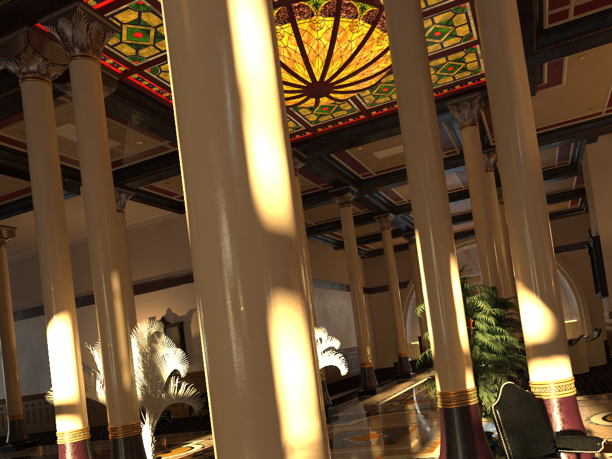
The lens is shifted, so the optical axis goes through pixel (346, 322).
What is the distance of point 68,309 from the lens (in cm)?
647

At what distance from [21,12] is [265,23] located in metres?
6.40

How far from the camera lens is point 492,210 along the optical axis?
13255 millimetres

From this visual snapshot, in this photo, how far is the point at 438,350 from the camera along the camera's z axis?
15.5 feet

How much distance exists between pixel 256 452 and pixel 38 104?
22.9 feet

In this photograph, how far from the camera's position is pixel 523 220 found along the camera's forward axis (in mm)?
4437

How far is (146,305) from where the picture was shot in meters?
16.4

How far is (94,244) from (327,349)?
51.8ft

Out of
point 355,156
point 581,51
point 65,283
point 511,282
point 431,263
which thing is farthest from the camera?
point 511,282

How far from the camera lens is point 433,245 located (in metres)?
4.71

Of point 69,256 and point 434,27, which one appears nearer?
point 69,256

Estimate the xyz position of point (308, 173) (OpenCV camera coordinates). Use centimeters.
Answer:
(-109, -401, 1403)

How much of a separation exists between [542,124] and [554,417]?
10722mm

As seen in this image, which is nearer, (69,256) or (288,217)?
(288,217)

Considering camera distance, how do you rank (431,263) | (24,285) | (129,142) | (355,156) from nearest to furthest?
(431,263) < (129,142) < (355,156) < (24,285)

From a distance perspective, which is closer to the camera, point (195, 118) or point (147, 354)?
point (195, 118)

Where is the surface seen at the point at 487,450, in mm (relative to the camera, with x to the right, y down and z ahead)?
(1277, 1152, 4645)

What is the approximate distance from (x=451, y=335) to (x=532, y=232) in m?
1.11

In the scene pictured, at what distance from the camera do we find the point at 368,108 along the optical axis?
10595 mm

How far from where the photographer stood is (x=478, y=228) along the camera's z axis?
33.0 feet

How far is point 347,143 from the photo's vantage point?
11542mm

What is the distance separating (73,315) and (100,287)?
29.8 inches

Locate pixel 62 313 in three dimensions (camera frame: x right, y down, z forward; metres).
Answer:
(-3.51, -0.11, 6.41)
